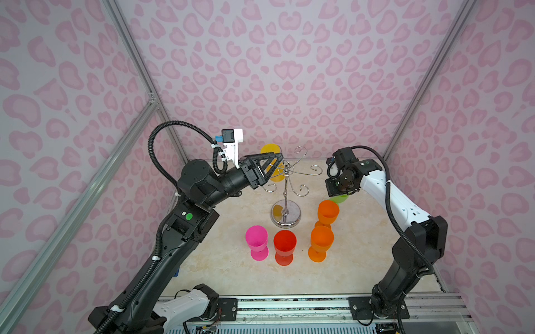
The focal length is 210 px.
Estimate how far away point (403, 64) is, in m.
0.86
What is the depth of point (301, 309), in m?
0.76
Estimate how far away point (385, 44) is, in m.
0.82
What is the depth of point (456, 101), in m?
0.79
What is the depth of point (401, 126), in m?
1.07
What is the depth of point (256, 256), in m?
0.87
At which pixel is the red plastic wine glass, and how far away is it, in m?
(285, 241), 0.761 m
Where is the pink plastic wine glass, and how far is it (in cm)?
(257, 237), 79.3 cm
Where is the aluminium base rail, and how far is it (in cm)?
(449, 314), 73.6 cm
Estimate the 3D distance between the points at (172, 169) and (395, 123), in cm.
120.0
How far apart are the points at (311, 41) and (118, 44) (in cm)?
70.7
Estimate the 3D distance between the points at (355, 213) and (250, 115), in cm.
70.6
